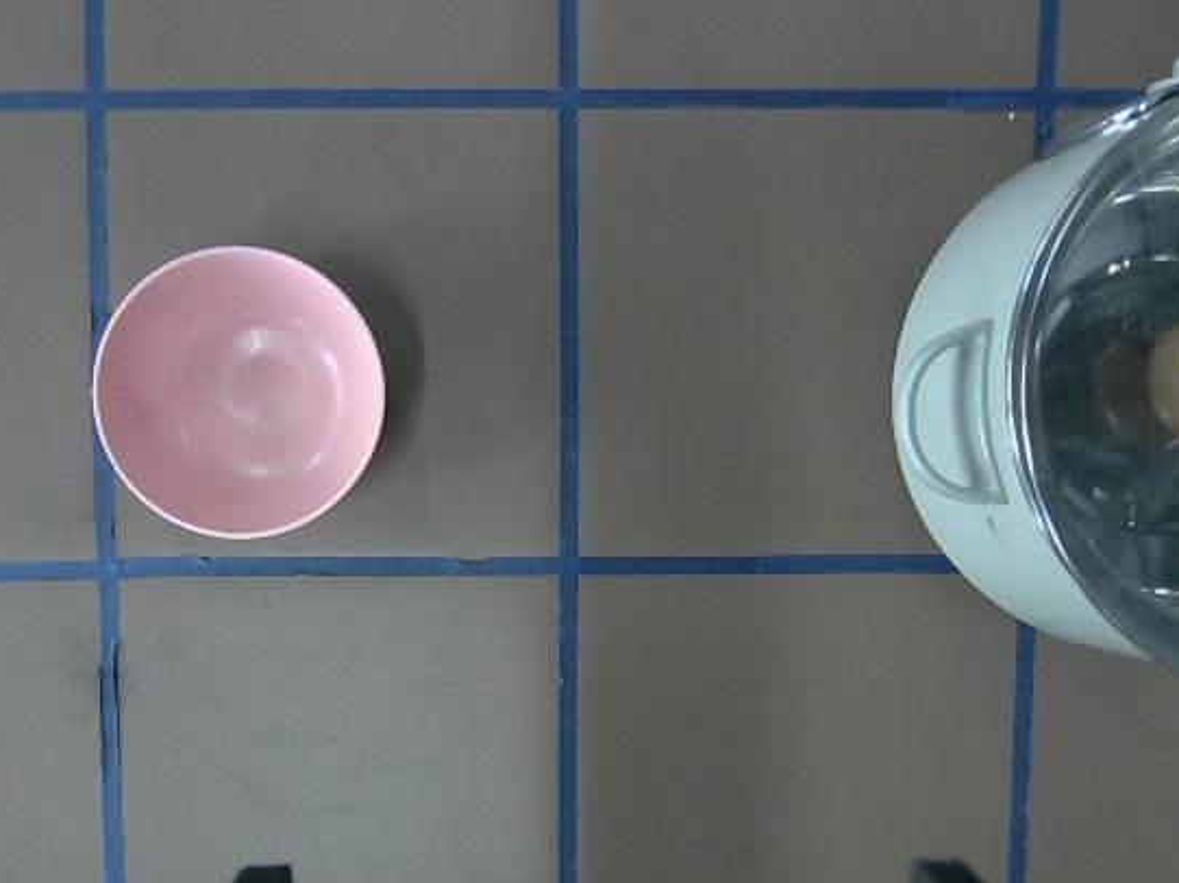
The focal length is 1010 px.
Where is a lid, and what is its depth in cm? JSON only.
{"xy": [1108, 418], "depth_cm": 47.8}
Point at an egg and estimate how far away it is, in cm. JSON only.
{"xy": [1171, 412], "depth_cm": 46.3}
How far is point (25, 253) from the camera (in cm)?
51.2
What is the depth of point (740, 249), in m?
0.512
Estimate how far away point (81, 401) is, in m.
0.517
